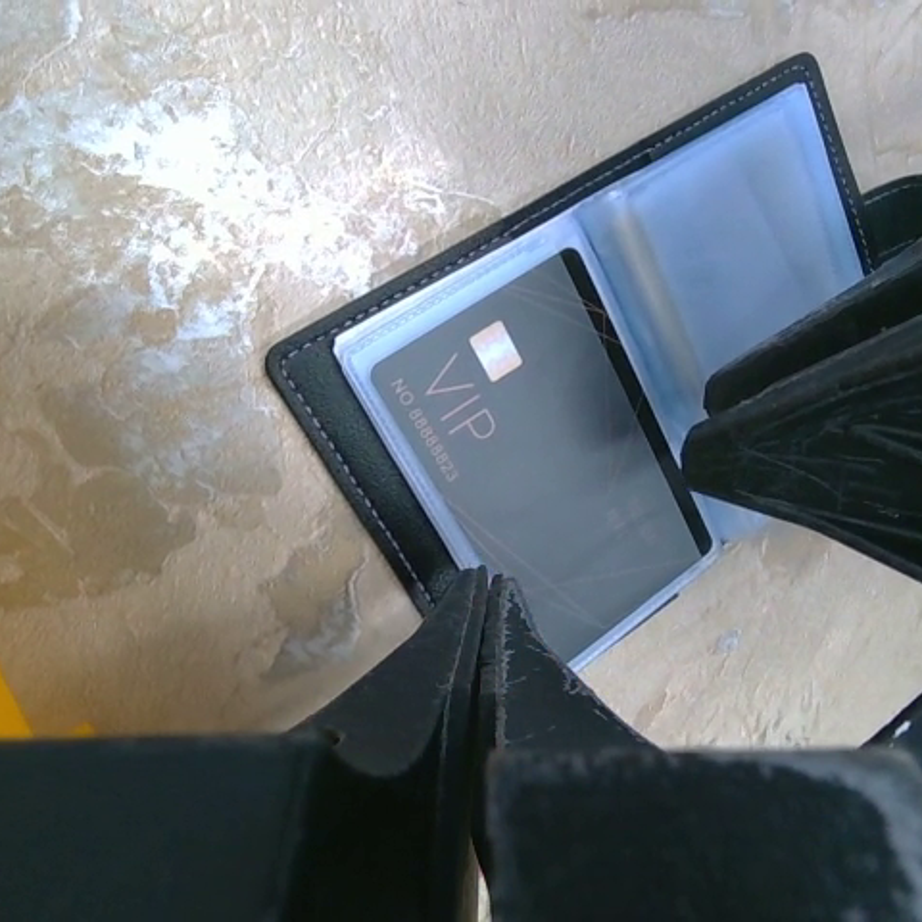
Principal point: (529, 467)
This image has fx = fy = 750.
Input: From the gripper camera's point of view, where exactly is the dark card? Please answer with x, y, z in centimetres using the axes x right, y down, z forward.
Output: -0.3, -1.4, 16.5
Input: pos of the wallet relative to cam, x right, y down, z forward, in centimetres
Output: 4.6, -5.8, 18.1
